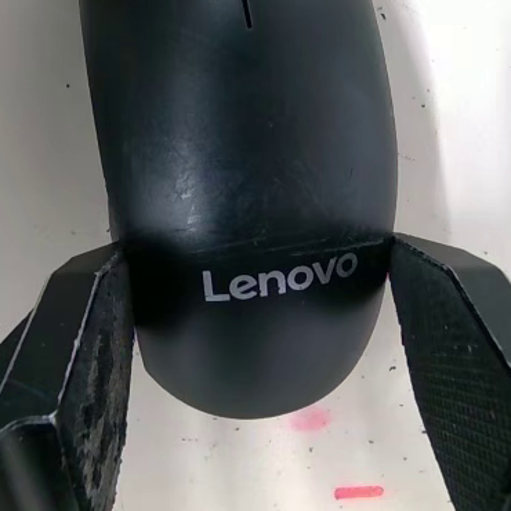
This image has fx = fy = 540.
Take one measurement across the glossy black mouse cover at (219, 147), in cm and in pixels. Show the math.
Actual span ≈ 5.2 cm
Edges: (102, 163), (392, 125)
Span in the image = √((392 − 102)² + (163 − 125)²) = 292 px
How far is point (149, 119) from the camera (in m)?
0.09
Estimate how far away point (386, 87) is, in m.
0.10
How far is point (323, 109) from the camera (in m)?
0.09
